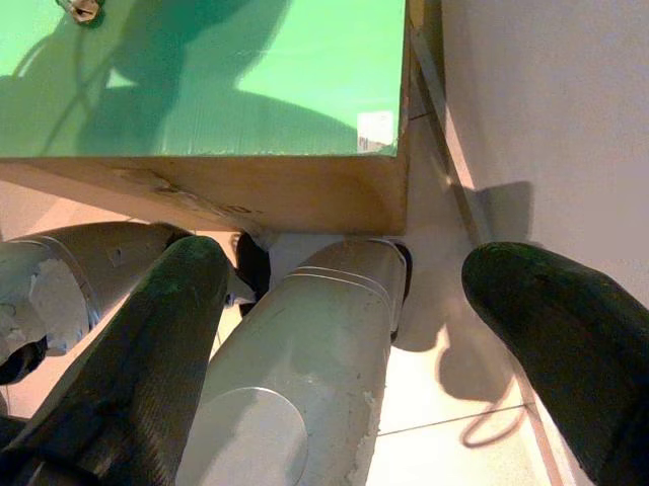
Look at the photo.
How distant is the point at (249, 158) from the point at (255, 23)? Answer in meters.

roughly 0.100 m

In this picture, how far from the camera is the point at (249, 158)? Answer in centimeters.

About 29.2 cm from the camera.

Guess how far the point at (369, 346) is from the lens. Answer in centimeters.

Somewhere near 19.4 cm.

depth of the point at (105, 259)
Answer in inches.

15.2 in, roughly.

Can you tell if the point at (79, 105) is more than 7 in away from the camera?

yes

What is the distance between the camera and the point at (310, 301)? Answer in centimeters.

Approximately 20.3 cm.

